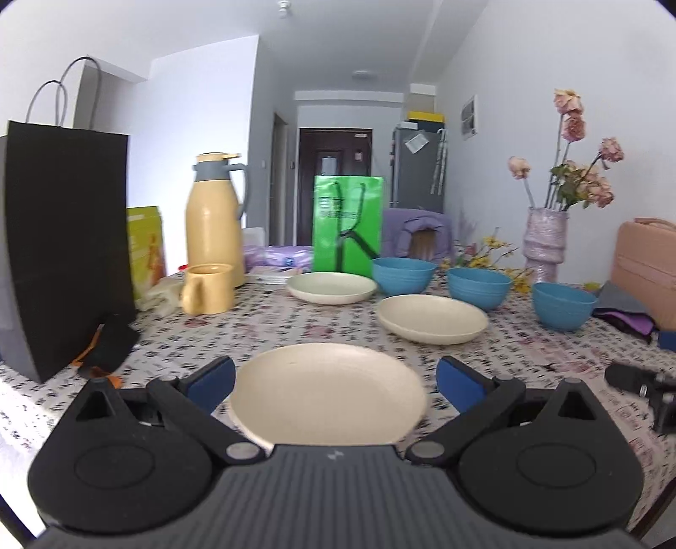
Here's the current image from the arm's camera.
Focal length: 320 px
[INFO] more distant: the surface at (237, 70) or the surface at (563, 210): The surface at (237, 70).
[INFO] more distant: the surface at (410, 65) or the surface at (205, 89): The surface at (410, 65).
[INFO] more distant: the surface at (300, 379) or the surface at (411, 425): The surface at (300, 379).
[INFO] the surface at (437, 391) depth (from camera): 34.6 cm.
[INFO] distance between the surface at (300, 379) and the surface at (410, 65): 398.0 cm.
